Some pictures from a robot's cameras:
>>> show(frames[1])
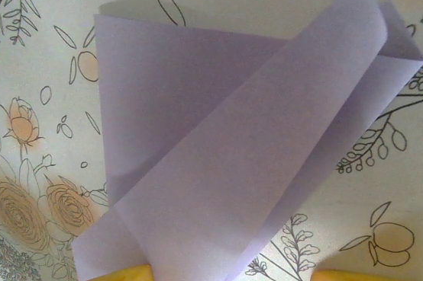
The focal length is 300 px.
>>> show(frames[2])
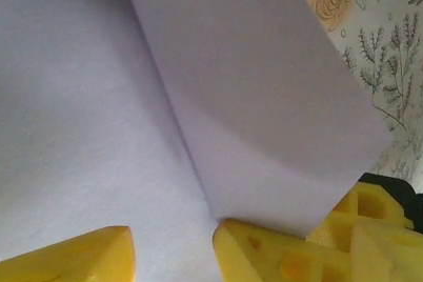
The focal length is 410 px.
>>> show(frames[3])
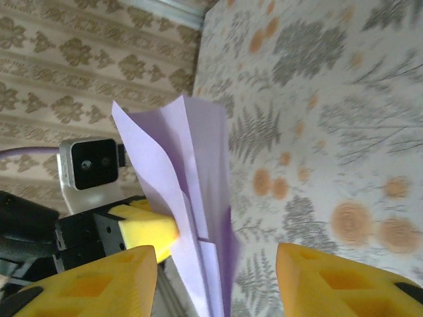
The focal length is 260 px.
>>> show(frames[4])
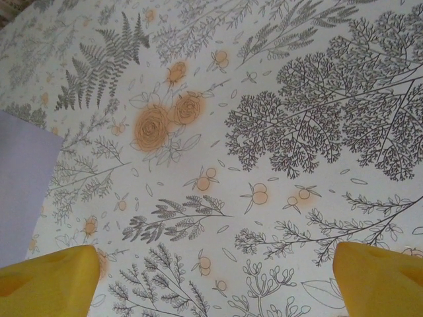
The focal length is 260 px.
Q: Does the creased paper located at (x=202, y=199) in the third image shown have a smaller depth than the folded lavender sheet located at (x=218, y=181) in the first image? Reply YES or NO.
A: NO
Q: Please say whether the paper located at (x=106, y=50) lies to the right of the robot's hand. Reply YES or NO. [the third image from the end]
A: NO
